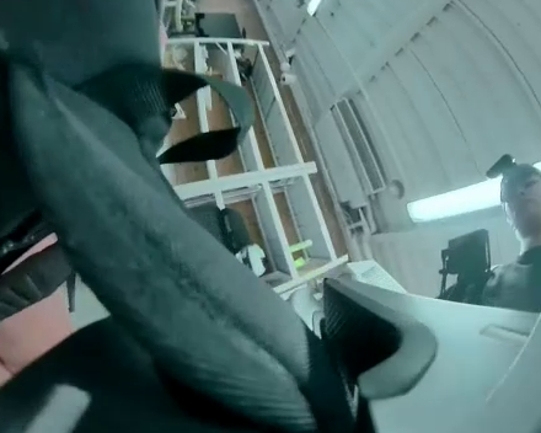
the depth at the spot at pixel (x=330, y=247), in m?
1.75 metres
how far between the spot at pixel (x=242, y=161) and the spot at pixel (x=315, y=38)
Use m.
2.57 metres
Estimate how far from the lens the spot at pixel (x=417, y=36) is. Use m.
0.95 metres
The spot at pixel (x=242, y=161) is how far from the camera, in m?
2.30 metres
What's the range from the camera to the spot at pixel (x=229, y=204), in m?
2.19 metres
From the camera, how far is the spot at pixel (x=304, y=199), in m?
1.96 metres
